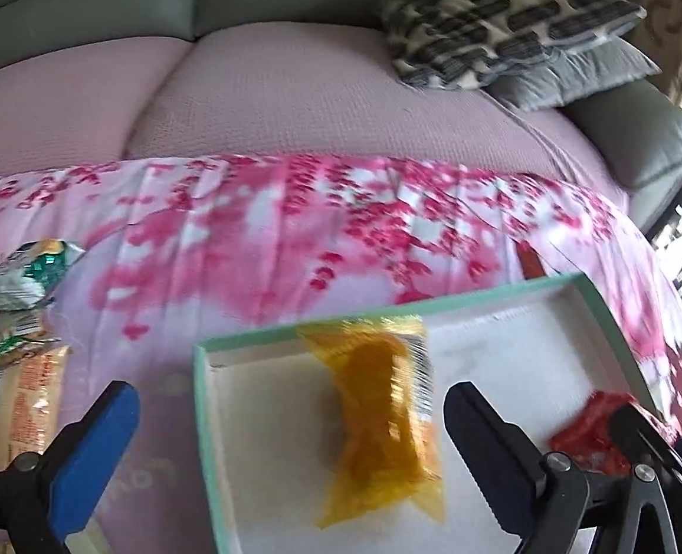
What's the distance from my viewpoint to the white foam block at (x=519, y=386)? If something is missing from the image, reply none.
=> none
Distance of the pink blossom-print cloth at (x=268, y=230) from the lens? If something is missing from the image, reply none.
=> roughly 0.256 m
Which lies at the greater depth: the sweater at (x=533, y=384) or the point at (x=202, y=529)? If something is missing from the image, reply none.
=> none
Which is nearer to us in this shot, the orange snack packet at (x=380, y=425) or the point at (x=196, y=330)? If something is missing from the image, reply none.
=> the orange snack packet at (x=380, y=425)
